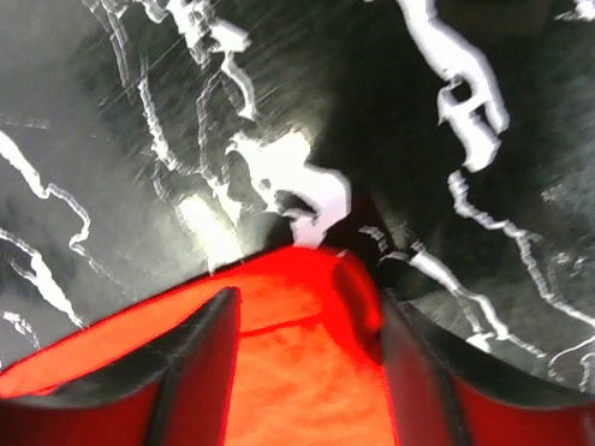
Checking: how far is point <337, 197> from my camera right now? Measure in cm.
About 13.8 centimetres.

Checking: how far is point <358, 374> from point <152, 363>? Measure in cm.
About 10.1 centimetres.

between point <242, 129> and point <152, 363> which is further from camera
Point <242, 129>.

Roughly how far is point <337, 197> from point <471, 192> in the actual scene? Measure in cm.
About 3.7 centimetres.

Distance between point <242, 129> and point <189, 206> please
Measure in cm.
About 3.5 centimetres.

How far is point <189, 206> from me, looking through this camera? Measure in cm.
About 15.6 centimetres.

How much distance separates the camera from point <358, 374>? Measure in cm.
About 17.0 centimetres.

